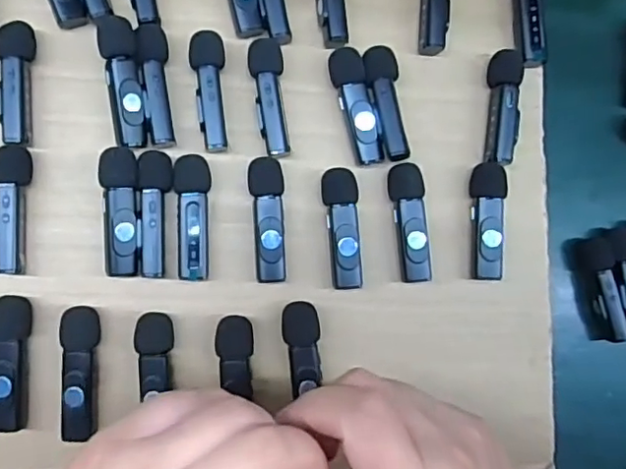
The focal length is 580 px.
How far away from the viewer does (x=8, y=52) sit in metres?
0.288

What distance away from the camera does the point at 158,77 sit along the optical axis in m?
0.300

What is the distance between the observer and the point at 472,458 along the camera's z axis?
0.228m

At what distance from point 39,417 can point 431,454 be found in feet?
0.643

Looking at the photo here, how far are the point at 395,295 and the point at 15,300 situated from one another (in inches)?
7.83

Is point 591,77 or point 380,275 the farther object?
point 591,77

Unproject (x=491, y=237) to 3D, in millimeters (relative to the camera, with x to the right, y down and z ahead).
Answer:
(95, 0, 323)

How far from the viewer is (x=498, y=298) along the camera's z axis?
0.338 metres

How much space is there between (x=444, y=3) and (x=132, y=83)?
18.0 centimetres

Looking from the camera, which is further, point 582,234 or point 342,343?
point 582,234

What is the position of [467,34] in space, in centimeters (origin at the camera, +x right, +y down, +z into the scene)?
(9.0, -12.0, 34.6)

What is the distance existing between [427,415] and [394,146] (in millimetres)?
141

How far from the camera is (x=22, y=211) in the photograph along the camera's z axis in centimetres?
28.8

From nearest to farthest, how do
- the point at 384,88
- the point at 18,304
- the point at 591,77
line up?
the point at 18,304
the point at 384,88
the point at 591,77

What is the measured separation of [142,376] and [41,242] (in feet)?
0.289

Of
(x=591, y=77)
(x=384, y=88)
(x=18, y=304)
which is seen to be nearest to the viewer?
(x=18, y=304)

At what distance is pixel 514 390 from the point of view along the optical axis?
0.337m

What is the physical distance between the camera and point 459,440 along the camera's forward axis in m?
0.231

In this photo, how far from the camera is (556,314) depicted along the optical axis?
0.393m

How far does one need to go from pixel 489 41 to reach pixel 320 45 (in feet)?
0.338

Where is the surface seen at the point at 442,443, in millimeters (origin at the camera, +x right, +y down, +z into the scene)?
(47, 76, 224)

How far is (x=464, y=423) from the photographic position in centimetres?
24.3

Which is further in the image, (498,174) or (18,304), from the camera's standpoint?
(498,174)
